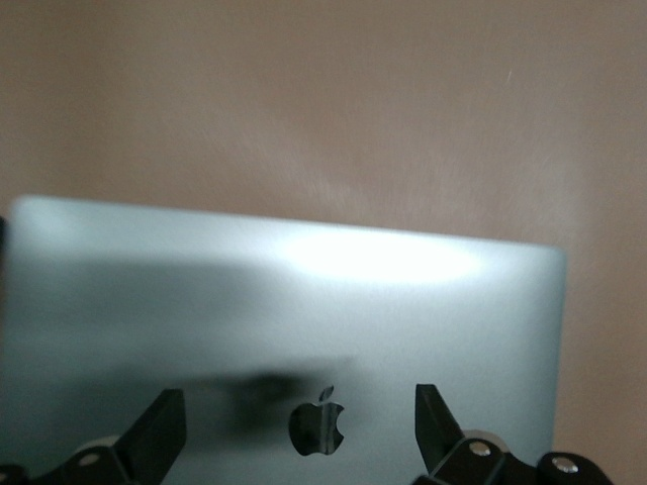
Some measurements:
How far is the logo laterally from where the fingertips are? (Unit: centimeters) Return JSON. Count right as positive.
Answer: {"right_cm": 0.4}
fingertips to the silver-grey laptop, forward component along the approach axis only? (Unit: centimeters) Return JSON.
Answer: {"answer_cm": 4.3}
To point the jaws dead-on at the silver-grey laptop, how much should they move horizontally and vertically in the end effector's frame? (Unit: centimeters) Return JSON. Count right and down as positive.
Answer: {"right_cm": -2.4, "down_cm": -2.2}
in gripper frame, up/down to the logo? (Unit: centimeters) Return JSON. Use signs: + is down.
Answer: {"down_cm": 4.2}
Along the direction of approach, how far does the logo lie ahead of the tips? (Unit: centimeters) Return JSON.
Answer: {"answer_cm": 4.2}
